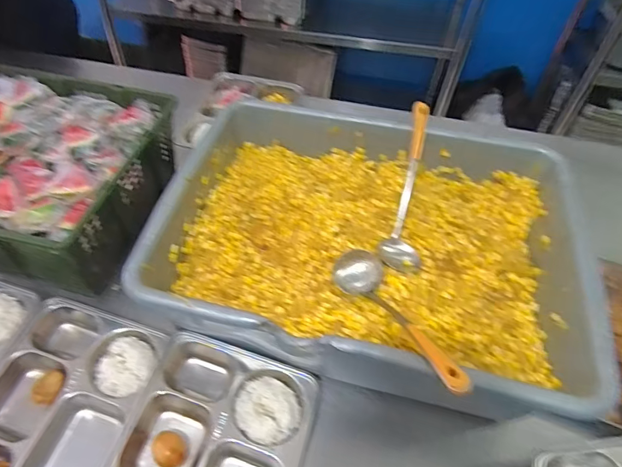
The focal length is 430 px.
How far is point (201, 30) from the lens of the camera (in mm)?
2171

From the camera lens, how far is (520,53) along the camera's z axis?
198.0 centimetres

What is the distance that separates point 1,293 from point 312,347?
511 mm

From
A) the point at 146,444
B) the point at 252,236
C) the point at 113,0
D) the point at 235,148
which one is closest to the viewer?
the point at 146,444

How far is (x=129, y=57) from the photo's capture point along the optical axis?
7.389 ft

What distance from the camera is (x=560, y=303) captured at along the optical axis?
1.975 ft

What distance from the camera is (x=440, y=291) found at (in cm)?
66.4

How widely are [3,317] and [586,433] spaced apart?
839 millimetres

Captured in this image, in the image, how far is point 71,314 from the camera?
0.672 meters

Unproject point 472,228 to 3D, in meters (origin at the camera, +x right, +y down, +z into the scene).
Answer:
(0.258, -0.008, 0.728)

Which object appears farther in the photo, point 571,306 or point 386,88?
point 386,88

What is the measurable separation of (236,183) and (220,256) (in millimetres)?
178

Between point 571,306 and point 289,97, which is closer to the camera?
point 571,306

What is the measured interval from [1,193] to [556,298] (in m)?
0.845

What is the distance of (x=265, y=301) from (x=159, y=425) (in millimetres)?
214

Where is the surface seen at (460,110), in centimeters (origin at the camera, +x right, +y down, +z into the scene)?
(72.0, -59.8, 219.6)

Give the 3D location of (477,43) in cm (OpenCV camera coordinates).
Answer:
(74.1, -85.2, 202.7)

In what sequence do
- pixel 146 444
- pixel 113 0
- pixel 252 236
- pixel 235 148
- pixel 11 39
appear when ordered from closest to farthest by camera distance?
pixel 146 444 < pixel 252 236 < pixel 235 148 < pixel 11 39 < pixel 113 0

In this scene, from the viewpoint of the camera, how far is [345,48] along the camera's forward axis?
203.2 centimetres

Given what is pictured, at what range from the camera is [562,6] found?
183.8 cm

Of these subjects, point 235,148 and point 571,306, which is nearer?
point 571,306

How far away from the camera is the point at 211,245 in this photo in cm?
66.3

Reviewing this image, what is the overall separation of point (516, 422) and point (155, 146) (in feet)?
2.385
